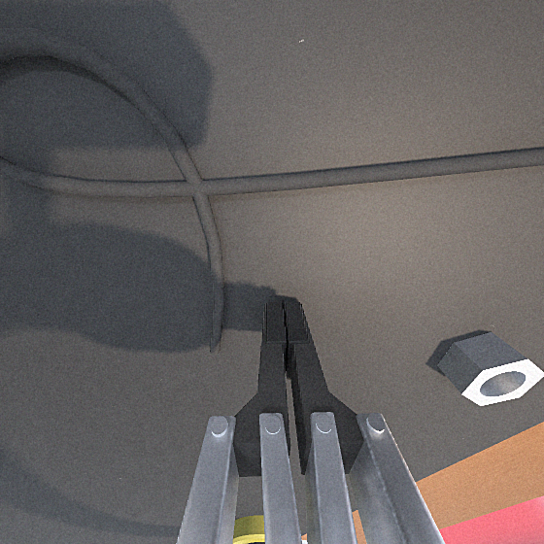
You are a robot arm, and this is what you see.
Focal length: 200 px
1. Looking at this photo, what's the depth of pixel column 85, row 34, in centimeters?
6.4
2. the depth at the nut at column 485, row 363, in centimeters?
11.4
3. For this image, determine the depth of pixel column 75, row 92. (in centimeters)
7.1
